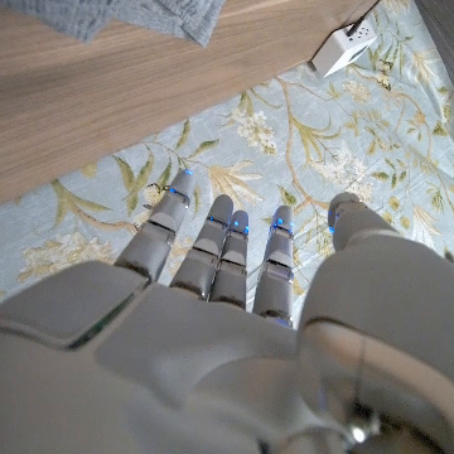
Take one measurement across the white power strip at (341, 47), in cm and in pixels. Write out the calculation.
Real size: about 15.0 cm
Endpoints: (314, 66), (371, 27)
Size in the image = sqrt((371 - 314)^2 + (66 - 27)^2) = 69 px
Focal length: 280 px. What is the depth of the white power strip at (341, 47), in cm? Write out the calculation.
Distance = focal length * real size / size in the image = 280 * 15.0 / 69 = 60.9 cm
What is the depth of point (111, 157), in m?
0.39
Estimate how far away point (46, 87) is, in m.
0.23
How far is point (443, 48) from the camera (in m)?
1.49
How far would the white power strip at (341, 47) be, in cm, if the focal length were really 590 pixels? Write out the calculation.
Distance = focal length * real size / size in the image = 590 * 15.0 / 69 = 128.3 cm
